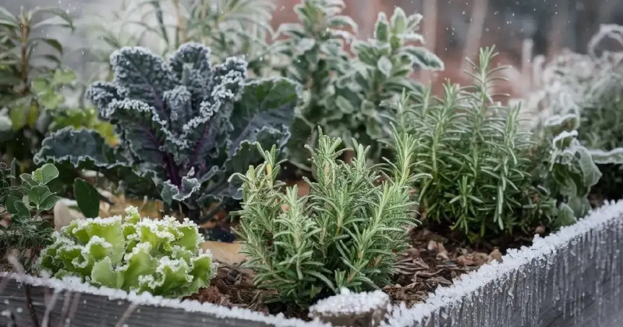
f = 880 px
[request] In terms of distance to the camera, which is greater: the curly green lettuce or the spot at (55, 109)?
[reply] the spot at (55, 109)
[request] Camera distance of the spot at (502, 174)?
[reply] about 122 centimetres
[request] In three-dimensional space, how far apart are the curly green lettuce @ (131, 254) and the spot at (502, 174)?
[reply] about 53 centimetres
